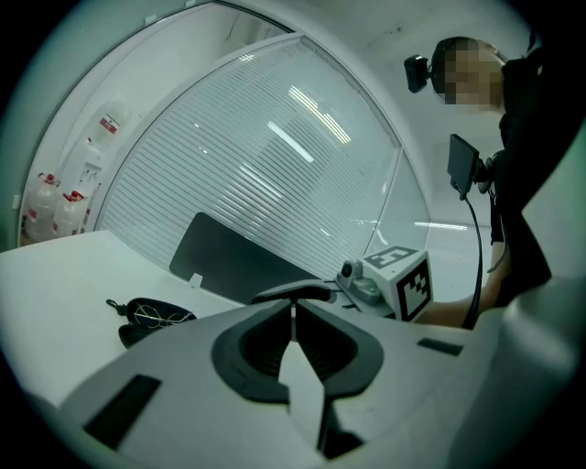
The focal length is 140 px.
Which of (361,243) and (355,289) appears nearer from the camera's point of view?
(355,289)

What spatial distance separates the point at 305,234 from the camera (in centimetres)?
62.0

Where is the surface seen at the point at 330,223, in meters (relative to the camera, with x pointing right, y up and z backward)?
(0.190, 0.056, -0.678)

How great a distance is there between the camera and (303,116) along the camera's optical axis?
0.537 meters

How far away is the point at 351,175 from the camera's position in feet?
2.329

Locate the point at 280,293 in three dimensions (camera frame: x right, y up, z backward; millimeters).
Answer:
(-14, -68, -150)

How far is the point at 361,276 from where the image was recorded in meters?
0.150

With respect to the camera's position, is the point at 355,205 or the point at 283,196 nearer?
the point at 283,196

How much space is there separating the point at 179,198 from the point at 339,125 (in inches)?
33.19

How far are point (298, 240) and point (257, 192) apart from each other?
262 millimetres

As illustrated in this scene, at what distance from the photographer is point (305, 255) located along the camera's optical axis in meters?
0.631

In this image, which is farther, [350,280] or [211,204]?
[211,204]

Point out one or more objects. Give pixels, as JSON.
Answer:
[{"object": "case", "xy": [151, 319]}]

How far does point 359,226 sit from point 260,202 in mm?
582

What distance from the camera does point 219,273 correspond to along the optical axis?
0.429 meters

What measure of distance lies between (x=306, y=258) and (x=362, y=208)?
1.522 feet

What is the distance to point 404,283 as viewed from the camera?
0.316 ft

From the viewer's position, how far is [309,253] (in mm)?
638
